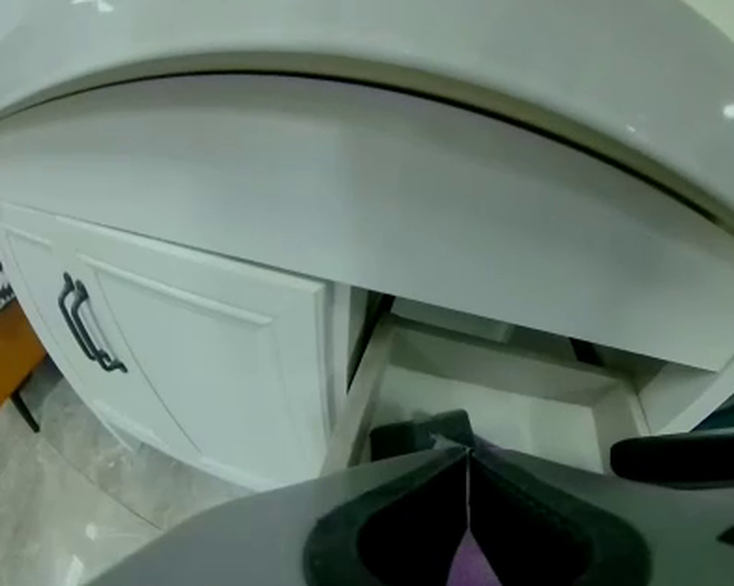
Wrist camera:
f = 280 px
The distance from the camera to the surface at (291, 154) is 120 mm.
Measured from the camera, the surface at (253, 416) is 265 mm away.
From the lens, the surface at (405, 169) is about 109 mm away.
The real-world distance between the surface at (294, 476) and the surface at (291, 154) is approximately 369 mm.
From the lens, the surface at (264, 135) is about 119 mm away.
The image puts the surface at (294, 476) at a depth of 339 mm.
